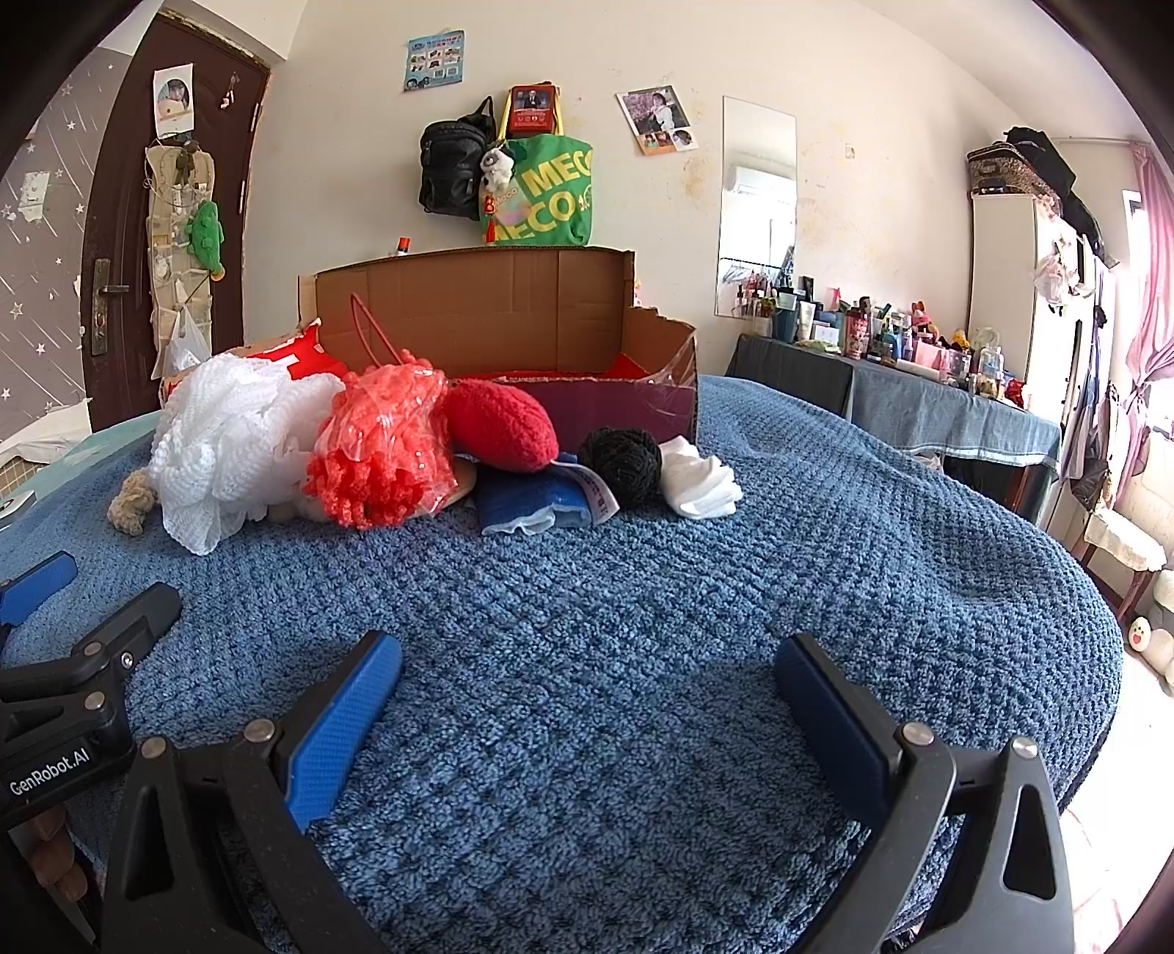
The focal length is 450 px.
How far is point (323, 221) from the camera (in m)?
1.123
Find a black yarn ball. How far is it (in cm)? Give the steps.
Pixel: (624, 456)
Edge pixels: (590, 469), (660, 469)
Apparent size = 660 − 590 = 70 px
Actual size ≈ 2.8 cm
Distance from the camera = focal length × actual size / apparent size = 450 × 2.8 / 70 = 18.0 cm
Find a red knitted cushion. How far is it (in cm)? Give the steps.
Pixel: (503, 426)
Edge pixels: (491, 466), (509, 386)
Apparent size = √((509 − 491)² + (466 − 386)²) = 82 px
Actual size ≈ 3.1 cm
Distance from the camera = focal length × actual size / apparent size = 450 × 3.1 / 82 = 17.0 cm
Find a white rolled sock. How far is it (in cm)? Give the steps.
Pixel: (701, 478)
Edge pixels: (661, 464), (736, 509)
Apparent size = √((736 − 661)² + (509 − 464)²) = 87 px
Actual size ≈ 3.7 cm
Distance from the camera = focal length × actual size / apparent size = 450 × 3.7 / 87 = 19.1 cm
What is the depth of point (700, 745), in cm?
8.3
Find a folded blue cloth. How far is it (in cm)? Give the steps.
Pixel: (533, 503)
Edge pixels: (473, 502), (608, 487)
Apparent size = √((608 − 473)² + (502 − 487)²) = 136 px
Actual size ≈ 5.4 cm
Distance from the camera = focal length × actual size / apparent size = 450 × 5.4 / 136 = 17.9 cm
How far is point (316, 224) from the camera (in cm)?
112.1
